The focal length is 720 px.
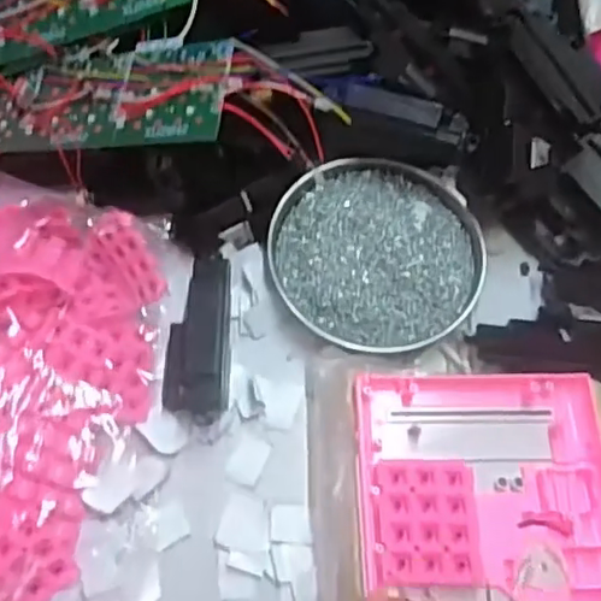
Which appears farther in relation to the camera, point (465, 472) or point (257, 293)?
point (257, 293)

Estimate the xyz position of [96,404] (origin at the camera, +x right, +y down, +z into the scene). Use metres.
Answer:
(-0.119, 0.060, 0.423)

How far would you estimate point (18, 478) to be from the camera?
38.7 cm

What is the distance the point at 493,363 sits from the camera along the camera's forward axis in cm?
45.5

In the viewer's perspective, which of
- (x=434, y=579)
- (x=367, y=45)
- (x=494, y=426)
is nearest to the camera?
(x=434, y=579)

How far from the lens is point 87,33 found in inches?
17.99

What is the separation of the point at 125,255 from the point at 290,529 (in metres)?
0.188

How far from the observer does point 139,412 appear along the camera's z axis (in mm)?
439

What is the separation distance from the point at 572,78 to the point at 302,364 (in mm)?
252

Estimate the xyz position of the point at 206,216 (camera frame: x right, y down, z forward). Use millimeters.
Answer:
(-62, -55, 468)

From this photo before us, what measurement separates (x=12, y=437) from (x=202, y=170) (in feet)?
0.654

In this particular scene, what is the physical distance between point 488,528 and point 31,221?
317 millimetres

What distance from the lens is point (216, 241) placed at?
1.536ft

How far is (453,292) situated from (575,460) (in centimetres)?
11.9

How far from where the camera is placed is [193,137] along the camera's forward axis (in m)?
0.411

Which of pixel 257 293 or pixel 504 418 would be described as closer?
pixel 504 418

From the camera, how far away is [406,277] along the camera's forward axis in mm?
468

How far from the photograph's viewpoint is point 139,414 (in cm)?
43.8

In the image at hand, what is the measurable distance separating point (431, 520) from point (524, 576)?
5.5 centimetres

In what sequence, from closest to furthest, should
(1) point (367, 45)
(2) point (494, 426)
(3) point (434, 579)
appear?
(3) point (434, 579) → (2) point (494, 426) → (1) point (367, 45)

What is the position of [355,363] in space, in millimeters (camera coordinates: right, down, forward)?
(32, 36, 435)

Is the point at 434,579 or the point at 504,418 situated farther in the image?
the point at 504,418

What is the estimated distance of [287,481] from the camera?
1.422ft
